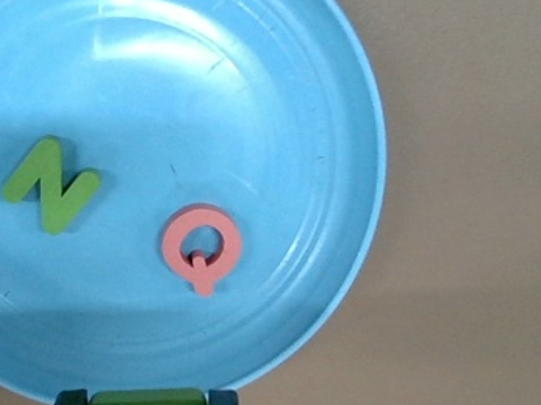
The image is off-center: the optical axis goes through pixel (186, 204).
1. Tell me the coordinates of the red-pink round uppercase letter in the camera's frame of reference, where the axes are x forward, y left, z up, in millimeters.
(251, -7, -28)
